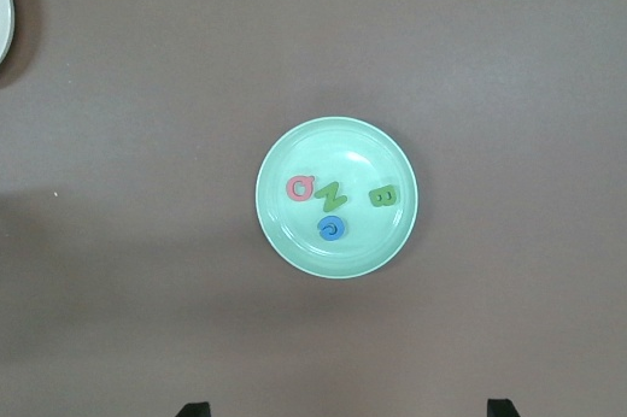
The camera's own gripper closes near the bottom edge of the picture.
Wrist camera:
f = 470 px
Operator: Aligning with the mint plate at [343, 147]. Lateral correction? Vertical correction?
Robot: left 3.1 centimeters; up 12.4 centimeters
Operator: gripper pushed 30 centimeters where it points... still short of the mint plate? Return a boolean.
Robot: true
